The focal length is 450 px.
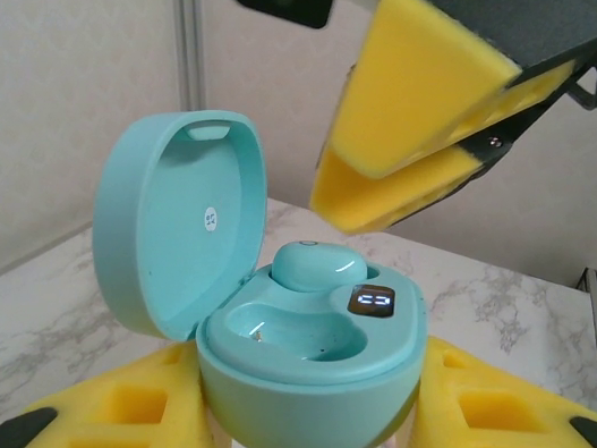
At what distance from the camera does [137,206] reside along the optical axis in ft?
0.217

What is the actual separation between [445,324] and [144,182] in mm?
539

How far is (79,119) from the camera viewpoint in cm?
66.1

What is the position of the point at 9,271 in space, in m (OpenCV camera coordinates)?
(-0.392, 0.065, 0.605)

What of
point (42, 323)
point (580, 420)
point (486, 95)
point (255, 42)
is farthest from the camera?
point (255, 42)

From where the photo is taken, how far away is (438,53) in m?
0.092

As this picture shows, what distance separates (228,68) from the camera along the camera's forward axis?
0.820m

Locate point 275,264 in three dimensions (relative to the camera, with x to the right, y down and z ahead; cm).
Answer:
(-0.5, 0.9, 9.9)

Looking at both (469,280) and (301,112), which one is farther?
(301,112)

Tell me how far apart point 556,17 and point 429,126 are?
39mm

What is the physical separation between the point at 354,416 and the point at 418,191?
0.093m

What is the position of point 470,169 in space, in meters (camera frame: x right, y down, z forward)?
(0.059, -0.019, 0.150)

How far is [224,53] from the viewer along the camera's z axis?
810 millimetres

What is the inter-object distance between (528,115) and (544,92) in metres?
0.033

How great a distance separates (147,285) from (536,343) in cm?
56.9

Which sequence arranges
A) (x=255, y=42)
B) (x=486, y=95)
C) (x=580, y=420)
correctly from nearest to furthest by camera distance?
(x=580, y=420)
(x=486, y=95)
(x=255, y=42)

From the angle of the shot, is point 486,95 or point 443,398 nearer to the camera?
point 443,398

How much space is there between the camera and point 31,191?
623mm

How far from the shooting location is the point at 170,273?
0.086 m

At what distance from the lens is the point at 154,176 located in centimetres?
8.0

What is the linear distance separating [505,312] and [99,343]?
19.67 inches

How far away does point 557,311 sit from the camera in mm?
582

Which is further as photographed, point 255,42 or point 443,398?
point 255,42
